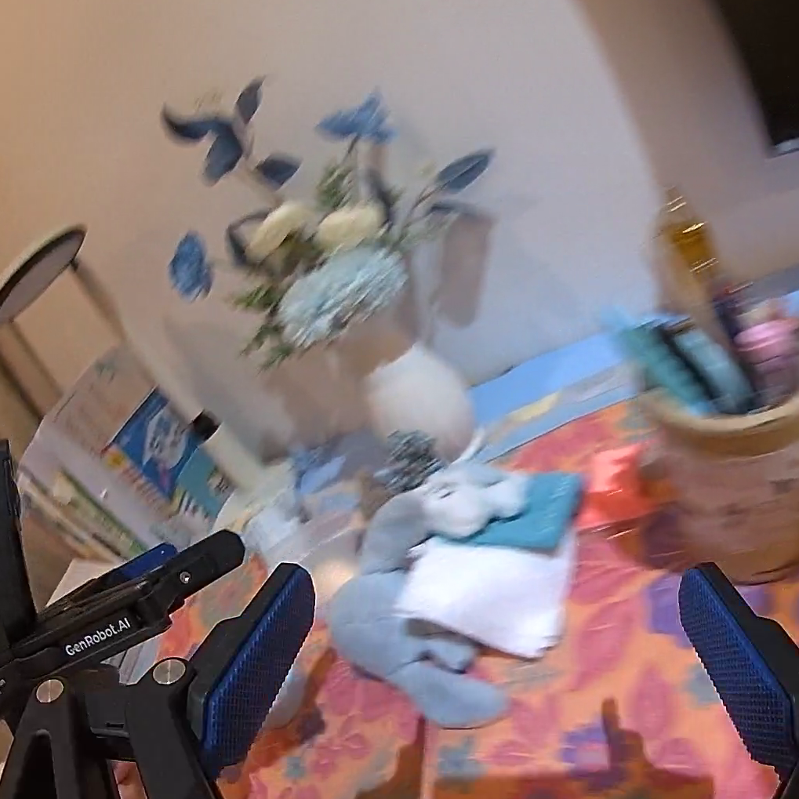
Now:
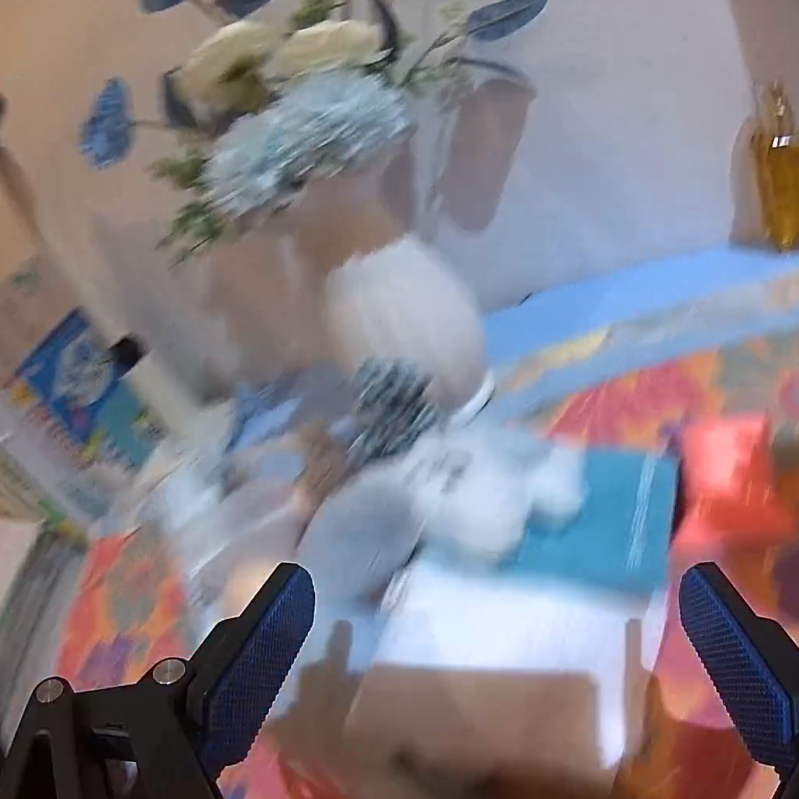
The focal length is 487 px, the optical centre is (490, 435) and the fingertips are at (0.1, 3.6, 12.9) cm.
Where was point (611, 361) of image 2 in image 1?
[557, 416]
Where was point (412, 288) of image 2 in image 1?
[420, 382]
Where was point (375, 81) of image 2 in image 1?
[382, 253]
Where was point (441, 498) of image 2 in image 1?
[440, 507]
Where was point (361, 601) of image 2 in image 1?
[397, 569]
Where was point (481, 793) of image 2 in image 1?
[467, 669]
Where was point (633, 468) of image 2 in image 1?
[553, 483]
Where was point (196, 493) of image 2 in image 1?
[281, 524]
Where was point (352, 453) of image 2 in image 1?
[390, 488]
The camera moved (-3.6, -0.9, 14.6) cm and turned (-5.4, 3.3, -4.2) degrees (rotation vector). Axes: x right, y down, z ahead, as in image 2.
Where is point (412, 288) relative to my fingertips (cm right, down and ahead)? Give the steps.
In image 1: (420, 382)
Lens distortion: too large to triangulate
Depth by eye ≈ 25.1 cm
Right of the camera ≈ -4.2 cm
Down from the camera ≈ -7.9 cm
Offset = (right, down, depth) - fingertips = (-4.2, -7.9, 25.1) - (0.1, 3.6, 12.9) = (-4.3, -11.5, 12.2) cm
Between the fingers? no
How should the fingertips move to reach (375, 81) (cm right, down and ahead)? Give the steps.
In image 1: (382, 253)
Lens distortion: too large to triangulate
Depth by eye ≈ 18.1 cm
Right of the camera ≈ -5.5 cm
Down from the camera ≈ -16.9 cm
Offset = (right, down, depth) - fingertips = (-5.5, -16.9, 18.1) - (0.1, 3.6, 12.9) = (-5.6, -20.5, 5.2) cm
Between the fingers? no
